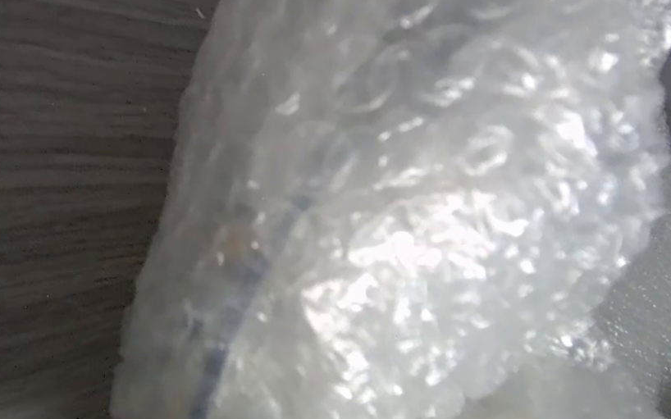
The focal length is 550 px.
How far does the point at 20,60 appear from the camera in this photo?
3.59 inches

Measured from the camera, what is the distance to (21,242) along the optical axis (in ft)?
0.32

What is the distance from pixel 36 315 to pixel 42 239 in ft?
0.05

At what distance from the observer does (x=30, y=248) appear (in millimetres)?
98

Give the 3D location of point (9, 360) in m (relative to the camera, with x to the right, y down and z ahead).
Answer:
(-0.064, 0.029, 0.098)

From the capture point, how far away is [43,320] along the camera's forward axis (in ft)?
0.34

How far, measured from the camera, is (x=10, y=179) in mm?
93

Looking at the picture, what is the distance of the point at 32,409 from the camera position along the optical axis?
0.10 m

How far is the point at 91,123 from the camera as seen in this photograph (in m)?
0.10

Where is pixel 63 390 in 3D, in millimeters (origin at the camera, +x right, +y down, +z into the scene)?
(-58, 37, 109)

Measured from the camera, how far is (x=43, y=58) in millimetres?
95

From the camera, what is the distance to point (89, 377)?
0.373 feet

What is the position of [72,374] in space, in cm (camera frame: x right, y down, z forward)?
(-5.6, 3.4, 11.0)
